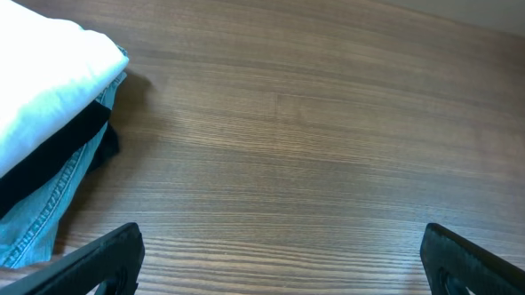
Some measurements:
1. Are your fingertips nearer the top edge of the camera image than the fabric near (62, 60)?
no
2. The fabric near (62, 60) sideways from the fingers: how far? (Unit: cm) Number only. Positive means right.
-19.5
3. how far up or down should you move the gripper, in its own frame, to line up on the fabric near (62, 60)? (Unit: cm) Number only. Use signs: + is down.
-2.1
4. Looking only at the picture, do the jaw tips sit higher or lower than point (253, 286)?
higher
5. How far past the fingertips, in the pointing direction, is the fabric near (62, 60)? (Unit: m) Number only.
0.184
